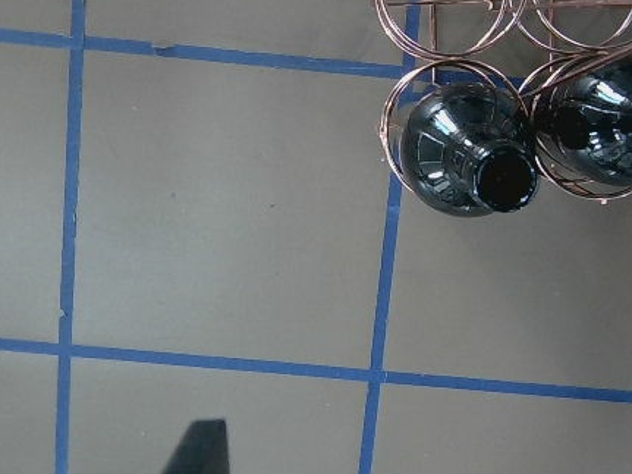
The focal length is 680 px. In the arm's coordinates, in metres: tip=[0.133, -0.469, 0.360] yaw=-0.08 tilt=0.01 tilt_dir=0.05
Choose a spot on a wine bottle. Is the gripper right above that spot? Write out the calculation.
Wine bottle: pixel (462, 124)
Spot straight below the gripper: (394, 211)
Error right in the image ≈ 0.031 m
Error up in the image ≈ 0.069 m
Image right, in the arm's axes = (cos(yaw), sin(yaw)) = (cos(-0.08), sin(-0.08)) = (0.997, -0.080)
Image up, in the arm's axes = (-sin(yaw), cos(yaw)) = (0.080, 0.997)
Move = error right * image right + error up * image up = 0.031 * (0.997, -0.080) + 0.069 * (0.080, 0.997) = (0.036, 0.066) m
Target = tip + move = (0.133, -0.469) + (0.036, 0.066) = (0.169, -0.403) m
Distance to move = sqrt(0.036^2 + 0.066^2) = 0.075 m
Lined up (within 0.02 m)? 0.075 >= 0.02, so no
